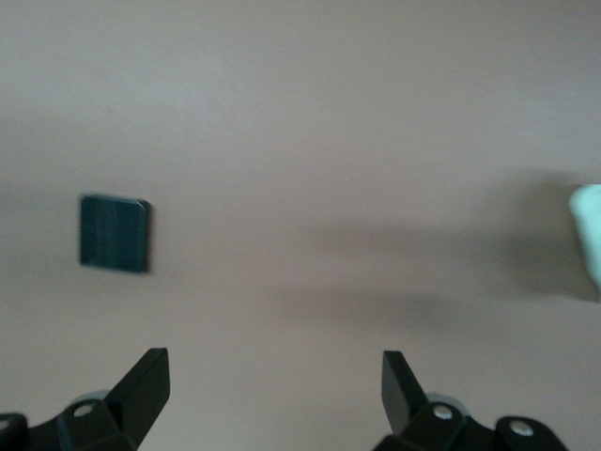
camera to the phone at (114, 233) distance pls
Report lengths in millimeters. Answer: 397
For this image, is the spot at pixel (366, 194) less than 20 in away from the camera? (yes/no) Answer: yes
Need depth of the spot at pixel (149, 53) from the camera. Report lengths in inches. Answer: 14.8
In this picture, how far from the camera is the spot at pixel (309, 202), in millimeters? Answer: 395
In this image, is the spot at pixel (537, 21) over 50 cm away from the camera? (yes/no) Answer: no
